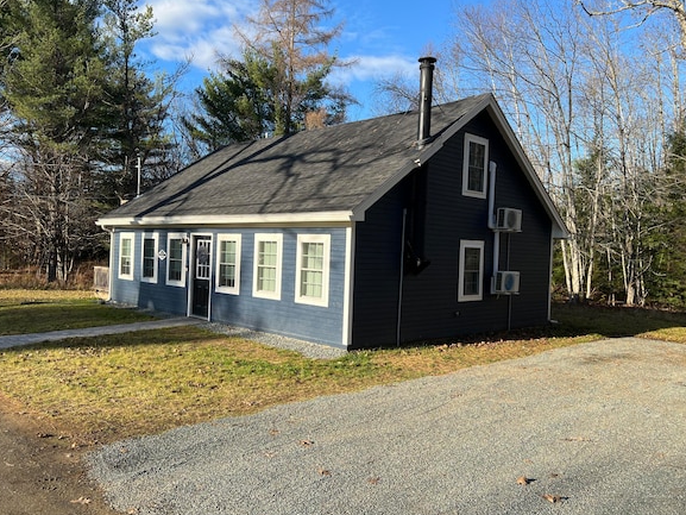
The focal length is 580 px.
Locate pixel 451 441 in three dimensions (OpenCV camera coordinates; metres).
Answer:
(1.01, 1.72, 5.43)

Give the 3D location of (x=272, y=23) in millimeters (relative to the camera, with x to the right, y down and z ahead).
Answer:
(-3380, -11287, 27805)

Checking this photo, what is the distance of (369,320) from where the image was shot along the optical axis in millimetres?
10644

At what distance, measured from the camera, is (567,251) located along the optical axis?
24.6 metres

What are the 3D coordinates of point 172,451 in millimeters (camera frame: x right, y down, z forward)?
(-1457, 1660, 4982)

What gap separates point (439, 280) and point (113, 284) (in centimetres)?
1043

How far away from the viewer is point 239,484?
14.0 ft

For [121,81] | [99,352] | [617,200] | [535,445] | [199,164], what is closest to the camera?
[535,445]

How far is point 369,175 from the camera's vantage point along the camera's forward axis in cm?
1110

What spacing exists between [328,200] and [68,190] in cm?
1903

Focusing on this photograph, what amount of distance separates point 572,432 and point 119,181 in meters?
26.1

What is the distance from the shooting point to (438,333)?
12.1 metres

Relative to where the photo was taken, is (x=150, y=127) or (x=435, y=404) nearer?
(x=435, y=404)

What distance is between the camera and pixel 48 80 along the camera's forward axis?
24599 millimetres

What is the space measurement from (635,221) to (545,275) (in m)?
9.39

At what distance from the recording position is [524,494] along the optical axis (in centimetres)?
421

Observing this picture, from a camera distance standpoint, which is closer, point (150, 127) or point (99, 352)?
point (99, 352)

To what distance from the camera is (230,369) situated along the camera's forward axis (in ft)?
27.8

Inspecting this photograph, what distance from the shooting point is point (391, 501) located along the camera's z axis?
404 cm

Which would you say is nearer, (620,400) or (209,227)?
(620,400)

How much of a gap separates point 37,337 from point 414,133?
27.8ft

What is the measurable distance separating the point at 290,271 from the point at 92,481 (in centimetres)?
732

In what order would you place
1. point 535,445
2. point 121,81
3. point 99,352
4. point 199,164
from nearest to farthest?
1. point 535,445
2. point 99,352
3. point 199,164
4. point 121,81
